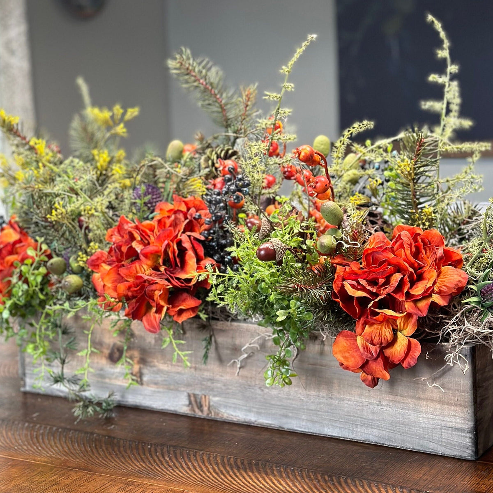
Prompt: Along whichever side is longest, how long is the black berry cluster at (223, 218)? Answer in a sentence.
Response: Tip to tip, the black berry cluster at (223, 218) measures about 122 mm.

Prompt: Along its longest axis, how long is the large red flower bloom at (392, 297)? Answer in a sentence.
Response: Physically, the large red flower bloom at (392, 297) is about 172 mm in length.

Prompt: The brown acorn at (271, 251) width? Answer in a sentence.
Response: The real-world width of the brown acorn at (271, 251) is close to 26 mm.

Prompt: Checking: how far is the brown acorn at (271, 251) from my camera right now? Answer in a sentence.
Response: The range from the camera to the brown acorn at (271, 251) is 1020 mm.

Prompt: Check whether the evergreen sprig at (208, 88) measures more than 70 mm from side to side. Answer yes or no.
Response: no

